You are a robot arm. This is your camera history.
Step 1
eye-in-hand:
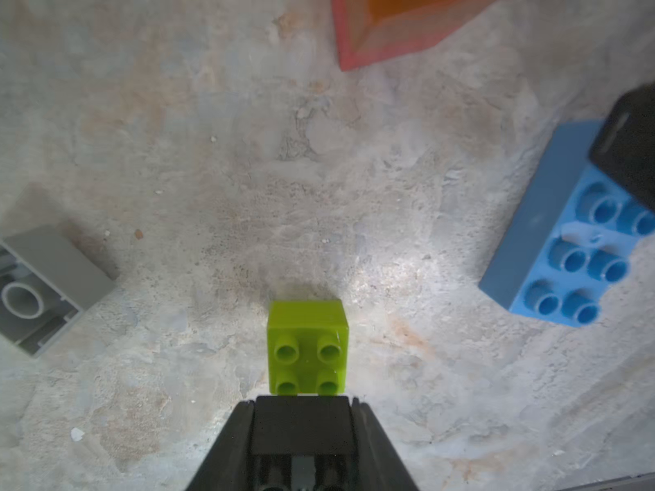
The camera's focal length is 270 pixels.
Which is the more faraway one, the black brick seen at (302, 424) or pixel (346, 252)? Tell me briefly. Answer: I'd go with pixel (346, 252).
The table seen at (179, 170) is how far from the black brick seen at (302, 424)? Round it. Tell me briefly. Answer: I get 9 cm.
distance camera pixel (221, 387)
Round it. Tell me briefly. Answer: It's about 13 cm away.
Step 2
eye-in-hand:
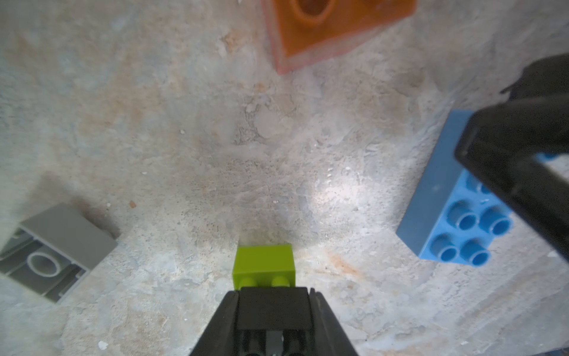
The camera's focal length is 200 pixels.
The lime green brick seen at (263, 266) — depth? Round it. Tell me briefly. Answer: Maybe 10 cm.
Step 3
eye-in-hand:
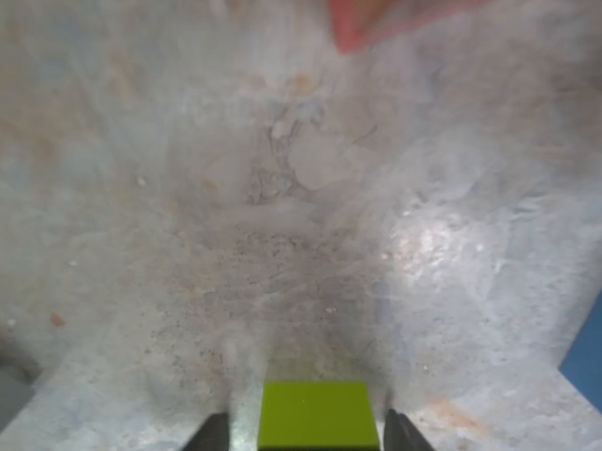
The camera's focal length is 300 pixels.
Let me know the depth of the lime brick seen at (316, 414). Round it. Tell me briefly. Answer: It's about 7 cm away.
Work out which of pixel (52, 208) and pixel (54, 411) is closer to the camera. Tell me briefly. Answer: Pretty sure it's pixel (52, 208).
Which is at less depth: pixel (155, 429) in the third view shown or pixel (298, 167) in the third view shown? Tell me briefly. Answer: Pixel (298, 167) in the third view shown, I think.
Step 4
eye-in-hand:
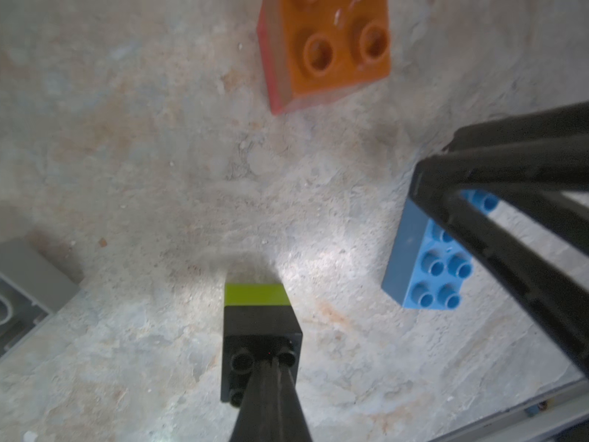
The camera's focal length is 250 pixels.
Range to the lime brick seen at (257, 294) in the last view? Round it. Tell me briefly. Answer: The lime brick seen at (257, 294) in the last view sits about 11 cm away.
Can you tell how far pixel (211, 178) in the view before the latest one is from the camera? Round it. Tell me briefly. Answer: Depth: 7 cm.
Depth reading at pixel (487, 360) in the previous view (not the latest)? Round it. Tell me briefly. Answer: Estimated at 8 cm.
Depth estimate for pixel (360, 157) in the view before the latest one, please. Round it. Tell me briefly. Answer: Estimated at 6 cm.
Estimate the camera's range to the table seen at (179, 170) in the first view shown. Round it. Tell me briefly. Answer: It's roughly 9 cm from the lens.
